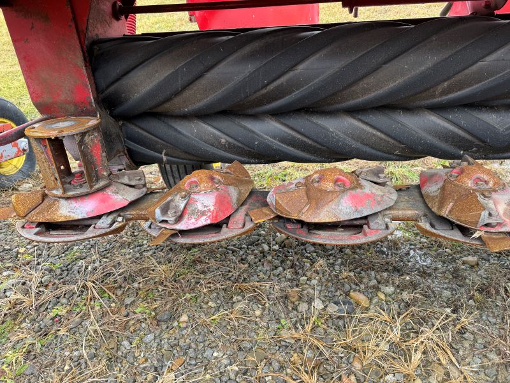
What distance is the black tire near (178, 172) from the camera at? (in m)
2.82 meters
